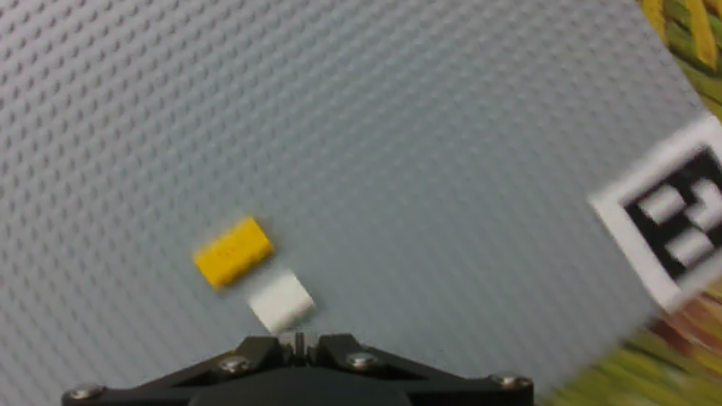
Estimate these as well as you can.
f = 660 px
| the orange-yellow block max extent | 1.3 inches |
| breadth of the orange-yellow block | 0.8 inches |
| the orange-yellow block distance from viewpoint | 12.0 inches |
